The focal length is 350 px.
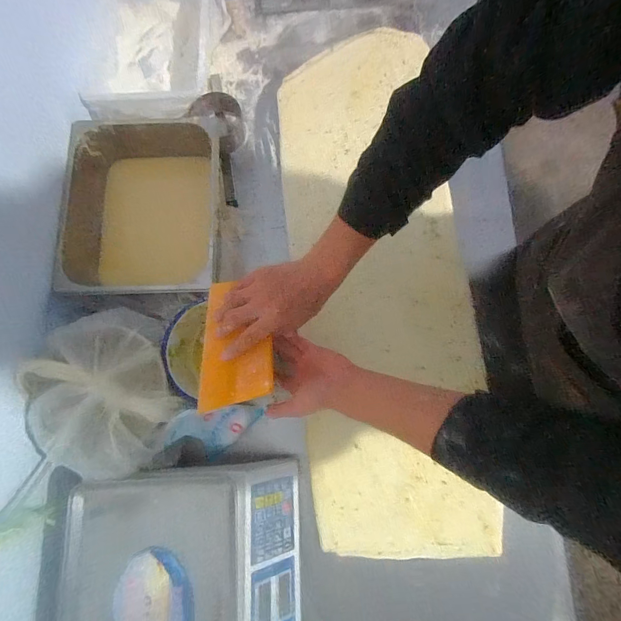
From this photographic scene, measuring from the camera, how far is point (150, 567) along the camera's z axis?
473 mm

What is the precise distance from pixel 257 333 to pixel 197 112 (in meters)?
0.506

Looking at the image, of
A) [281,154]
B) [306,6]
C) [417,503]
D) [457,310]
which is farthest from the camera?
[306,6]

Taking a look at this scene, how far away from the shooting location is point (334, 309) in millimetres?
631

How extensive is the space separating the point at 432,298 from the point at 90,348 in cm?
56.4

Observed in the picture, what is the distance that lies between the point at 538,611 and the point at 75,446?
2.535 ft

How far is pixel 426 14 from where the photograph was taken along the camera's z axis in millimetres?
802

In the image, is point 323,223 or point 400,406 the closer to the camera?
point 400,406

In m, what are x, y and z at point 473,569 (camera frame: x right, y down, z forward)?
(0.297, 0.472, 0.629)

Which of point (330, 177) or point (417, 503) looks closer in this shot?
point (417, 503)

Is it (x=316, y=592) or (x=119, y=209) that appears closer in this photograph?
(x=316, y=592)

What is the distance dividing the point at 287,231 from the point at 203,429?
0.389m

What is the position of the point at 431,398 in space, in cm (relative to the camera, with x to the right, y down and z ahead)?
(14.1, 10.2, 40.1)

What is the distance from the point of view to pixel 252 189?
27.63 inches

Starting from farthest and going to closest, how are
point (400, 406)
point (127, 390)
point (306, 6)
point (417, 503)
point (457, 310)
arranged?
point (306, 6), point (457, 310), point (417, 503), point (127, 390), point (400, 406)

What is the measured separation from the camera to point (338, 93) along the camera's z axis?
0.731 metres

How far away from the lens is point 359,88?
0.732m

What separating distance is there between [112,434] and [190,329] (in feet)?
0.680

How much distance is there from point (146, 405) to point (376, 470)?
0.381m

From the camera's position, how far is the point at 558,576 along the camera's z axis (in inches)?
23.47

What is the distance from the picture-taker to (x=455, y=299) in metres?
0.637

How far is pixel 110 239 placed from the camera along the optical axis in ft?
2.300

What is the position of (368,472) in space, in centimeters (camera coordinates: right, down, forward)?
(9.7, 27.3, 58.2)
